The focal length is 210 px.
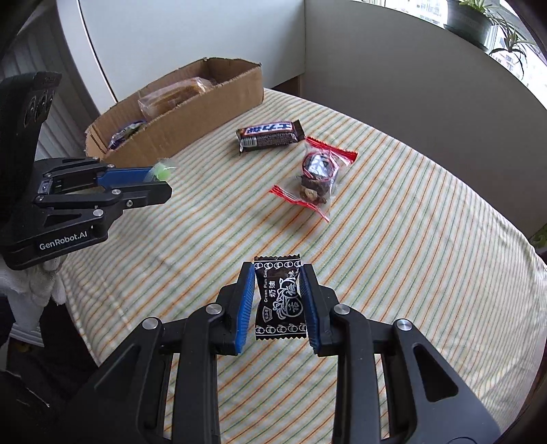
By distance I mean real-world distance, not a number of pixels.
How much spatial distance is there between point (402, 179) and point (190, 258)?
227mm

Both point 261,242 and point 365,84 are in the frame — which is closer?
point 261,242

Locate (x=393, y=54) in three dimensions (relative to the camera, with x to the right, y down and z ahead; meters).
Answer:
(0.338, -0.459, 0.389)

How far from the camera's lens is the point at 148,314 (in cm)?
14.0

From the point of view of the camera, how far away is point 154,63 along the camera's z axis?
0.907 feet

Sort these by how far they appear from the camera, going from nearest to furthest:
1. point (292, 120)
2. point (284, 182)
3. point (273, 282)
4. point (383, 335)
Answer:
point (383, 335) < point (273, 282) < point (284, 182) < point (292, 120)

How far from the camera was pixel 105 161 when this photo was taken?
0.535ft

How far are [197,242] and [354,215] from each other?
141mm

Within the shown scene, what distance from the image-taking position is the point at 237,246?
6.78 inches

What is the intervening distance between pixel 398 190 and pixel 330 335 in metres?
0.179

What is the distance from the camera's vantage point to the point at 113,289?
0.150 m

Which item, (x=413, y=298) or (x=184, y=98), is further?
(x=184, y=98)

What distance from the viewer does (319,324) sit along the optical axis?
7.1 cm

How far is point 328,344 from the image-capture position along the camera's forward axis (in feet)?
0.207

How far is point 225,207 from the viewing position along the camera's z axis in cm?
19.4

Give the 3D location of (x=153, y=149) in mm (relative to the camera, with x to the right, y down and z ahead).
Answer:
(-140, -77, 206)

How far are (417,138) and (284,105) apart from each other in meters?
0.526

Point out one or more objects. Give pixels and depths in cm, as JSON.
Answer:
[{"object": "black cream plum candy sachet", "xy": [279, 301], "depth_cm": 10.8}]
